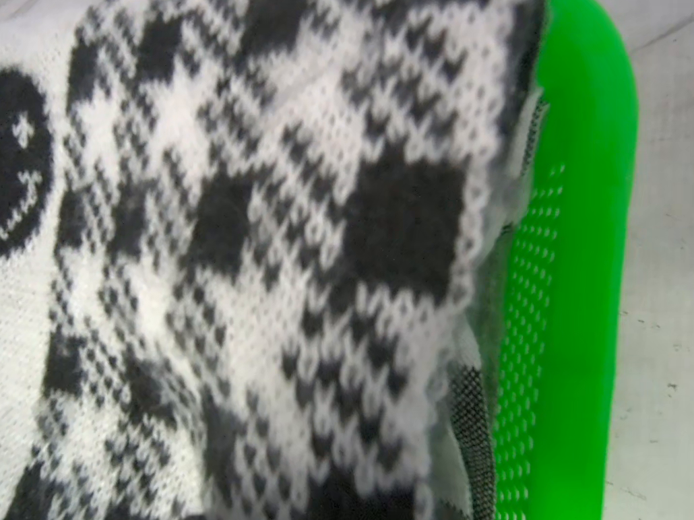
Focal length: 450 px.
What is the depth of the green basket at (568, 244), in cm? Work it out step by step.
Real size ≈ 3.6 cm
Edges: (505, 315), (616, 325)
Apparent size = √((616 − 505)² + (325 − 315)²) = 111 px
Depth = focal length × real size / apparent size = 450 × 3.6 / 111 = 14.6 cm
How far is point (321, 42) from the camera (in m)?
0.087
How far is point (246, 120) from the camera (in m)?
0.096
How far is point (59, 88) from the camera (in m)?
0.145
